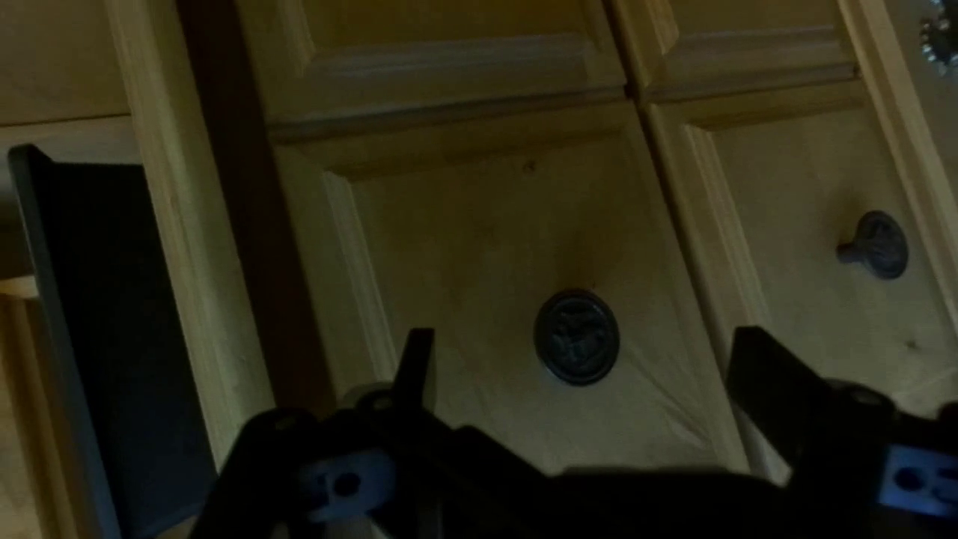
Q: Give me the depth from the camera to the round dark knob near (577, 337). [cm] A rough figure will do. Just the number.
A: 17
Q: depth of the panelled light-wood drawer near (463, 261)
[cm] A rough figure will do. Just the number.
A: 18
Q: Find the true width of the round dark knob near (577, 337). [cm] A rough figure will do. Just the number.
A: 3
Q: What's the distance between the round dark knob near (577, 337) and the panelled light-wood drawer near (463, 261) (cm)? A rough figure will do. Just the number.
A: 4
